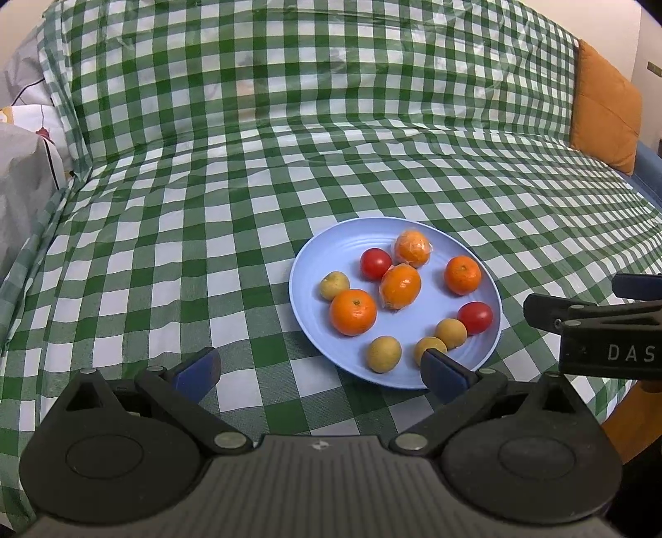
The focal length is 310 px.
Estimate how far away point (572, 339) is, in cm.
9.5
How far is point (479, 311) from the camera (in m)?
0.244
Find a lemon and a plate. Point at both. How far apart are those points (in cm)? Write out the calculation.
Lemon: pixel (384, 350), depth ≈ 22.1 cm
Plate: pixel (336, 249), depth ≈ 31.5 cm
Gap in the image plane ≈ 8.8 cm
Depth gap = 31.5 − 22.1 = 9.4 cm
Total distance = √(gap in the image plane² + depth gap²) = √(8.8² + 9.4²) = 12.9 cm
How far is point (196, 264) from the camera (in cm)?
30.5
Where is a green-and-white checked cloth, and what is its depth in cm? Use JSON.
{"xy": [226, 131], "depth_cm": 51.5}
